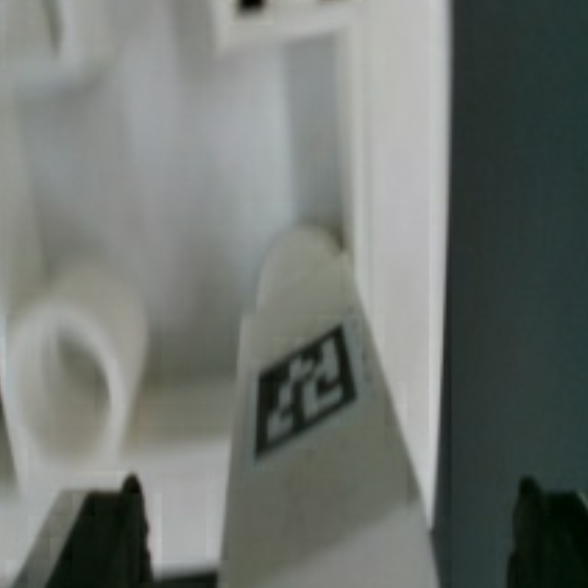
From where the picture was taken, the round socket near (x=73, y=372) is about 143 millimeters away.
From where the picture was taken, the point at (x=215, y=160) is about 137 millimeters away.
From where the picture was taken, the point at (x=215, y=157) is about 137 millimeters away.
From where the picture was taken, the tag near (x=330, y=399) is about 85 millimeters away.
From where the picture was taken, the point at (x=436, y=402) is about 131 millimeters away.
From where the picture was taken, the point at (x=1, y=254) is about 118 millimeters away.
